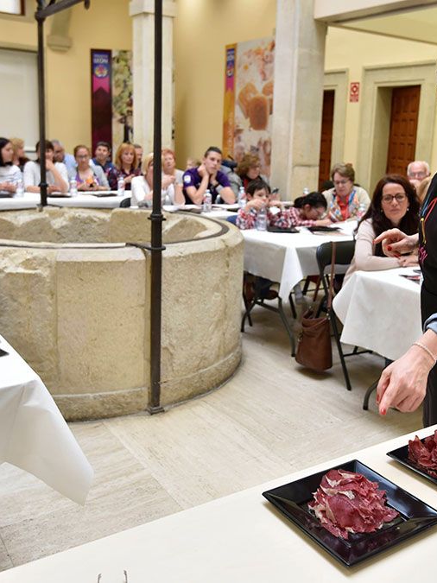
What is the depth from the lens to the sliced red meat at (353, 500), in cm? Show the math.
Opposite edges: (328, 470), (373, 532)
Physical span across the line of sight ~ 13.9 cm
Span in the image = sqrt((373 - 328)**2 + (532 - 470)**2) = 77 px
Focal length ~ 670 px
Distance from the camera = focal length * physical span / span in the image = 670 * 13.9 / 77 = 120.9 cm
